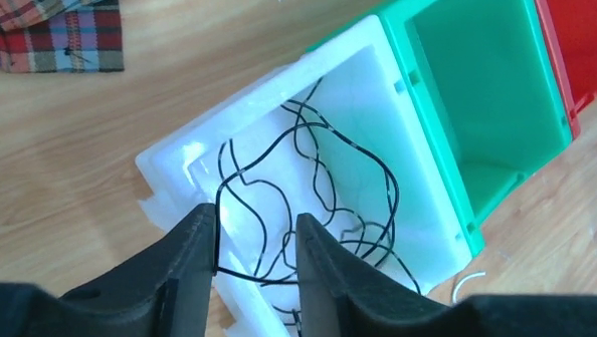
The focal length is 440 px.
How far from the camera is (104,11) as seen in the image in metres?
0.196

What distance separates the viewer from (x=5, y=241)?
18.1cm

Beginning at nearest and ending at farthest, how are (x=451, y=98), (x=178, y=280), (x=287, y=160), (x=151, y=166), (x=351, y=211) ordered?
(x=178, y=280)
(x=151, y=166)
(x=287, y=160)
(x=351, y=211)
(x=451, y=98)

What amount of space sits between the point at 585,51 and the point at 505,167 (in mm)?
128

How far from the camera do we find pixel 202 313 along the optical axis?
0.414 feet

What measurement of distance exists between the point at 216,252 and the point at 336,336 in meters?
0.083

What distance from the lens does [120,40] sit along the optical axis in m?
0.202

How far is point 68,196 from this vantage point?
0.640 ft

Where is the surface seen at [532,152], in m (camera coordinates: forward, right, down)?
(0.315, 0.160, -0.011)

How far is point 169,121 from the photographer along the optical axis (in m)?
0.222

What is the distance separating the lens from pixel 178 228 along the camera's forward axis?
0.117 m

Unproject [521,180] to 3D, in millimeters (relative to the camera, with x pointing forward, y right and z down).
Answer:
(330, 160, 8)

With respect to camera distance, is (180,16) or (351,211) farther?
(351,211)

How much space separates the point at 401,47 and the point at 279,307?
0.539 feet

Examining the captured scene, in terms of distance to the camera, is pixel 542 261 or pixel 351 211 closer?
pixel 351 211

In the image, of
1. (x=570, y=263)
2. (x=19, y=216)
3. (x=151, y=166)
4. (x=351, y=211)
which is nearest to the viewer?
(x=151, y=166)

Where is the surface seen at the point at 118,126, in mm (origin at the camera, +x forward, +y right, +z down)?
(207, -89, -21)

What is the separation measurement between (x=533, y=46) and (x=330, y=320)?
25.4cm

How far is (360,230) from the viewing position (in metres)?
0.291

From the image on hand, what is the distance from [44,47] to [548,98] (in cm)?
28.7

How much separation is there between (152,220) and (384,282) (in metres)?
0.159

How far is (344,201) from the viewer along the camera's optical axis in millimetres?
286

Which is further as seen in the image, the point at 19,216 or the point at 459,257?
the point at 459,257
